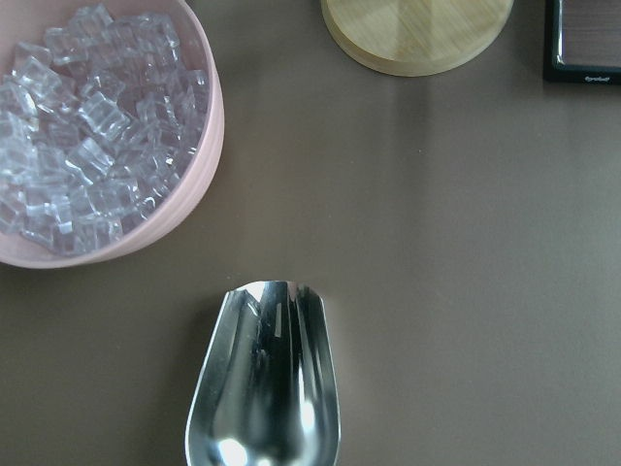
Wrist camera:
Camera-to-point at (49, 410) range?
A: 13.4 in B: 25.1 in
Answer:
A
How far off is the point at (417, 260) from whoever took this picture?
A: 7.4 in B: 21.6 in C: 12.7 in
Answer:
C
Compute the depth of the point at (143, 428) in camera coordinates.
A: 8.4 in B: 12.9 in C: 30.0 in D: 19.6 in
Answer:
B
Depth reading at the point at (19, 175)?
A: 2.4 in B: 26.0 in C: 5.4 in D: 11.8 in
Answer:
D
Check which of the point at (299, 265) and the point at (108, 224) is farther from the camera.
A: the point at (299, 265) B: the point at (108, 224)
Answer:
A
